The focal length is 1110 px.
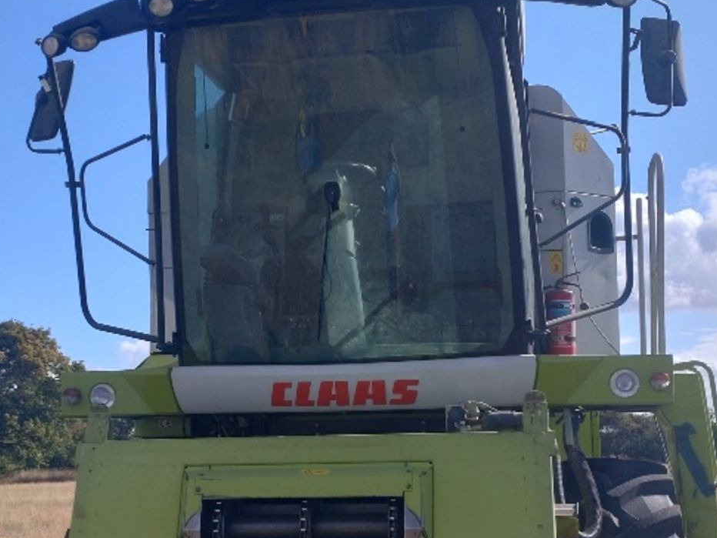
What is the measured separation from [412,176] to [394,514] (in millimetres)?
1528

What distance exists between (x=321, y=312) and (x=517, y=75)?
124cm

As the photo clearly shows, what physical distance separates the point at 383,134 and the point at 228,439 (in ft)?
4.85

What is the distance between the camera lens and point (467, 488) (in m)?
3.61

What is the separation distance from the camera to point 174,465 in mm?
3829

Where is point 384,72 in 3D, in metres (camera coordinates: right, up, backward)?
(0.10, 0.80, -4.67)

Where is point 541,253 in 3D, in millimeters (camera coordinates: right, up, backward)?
(821, 65, -5053)

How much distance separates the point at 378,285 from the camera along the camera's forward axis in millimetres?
4501

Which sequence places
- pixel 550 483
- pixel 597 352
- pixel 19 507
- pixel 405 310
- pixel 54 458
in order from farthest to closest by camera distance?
pixel 54 458
pixel 19 507
pixel 597 352
pixel 405 310
pixel 550 483

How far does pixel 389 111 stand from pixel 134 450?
1757 mm

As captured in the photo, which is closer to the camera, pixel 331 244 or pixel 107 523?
pixel 107 523

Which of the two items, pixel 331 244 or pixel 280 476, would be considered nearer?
pixel 280 476

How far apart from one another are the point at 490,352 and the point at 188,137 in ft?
5.16

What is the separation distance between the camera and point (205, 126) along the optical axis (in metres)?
4.78

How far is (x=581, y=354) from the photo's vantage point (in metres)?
5.23

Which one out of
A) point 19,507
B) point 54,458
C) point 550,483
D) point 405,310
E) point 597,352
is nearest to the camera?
point 550,483

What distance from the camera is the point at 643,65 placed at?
15.0 ft

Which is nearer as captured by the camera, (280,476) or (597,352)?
(280,476)

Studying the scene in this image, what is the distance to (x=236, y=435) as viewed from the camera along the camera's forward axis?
4710 millimetres

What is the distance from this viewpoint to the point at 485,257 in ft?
14.7

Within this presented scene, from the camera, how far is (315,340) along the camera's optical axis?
14.7ft

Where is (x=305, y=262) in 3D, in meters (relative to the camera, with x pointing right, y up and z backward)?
(-0.22, 0.03, -4.57)

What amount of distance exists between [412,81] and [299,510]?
1.88 metres
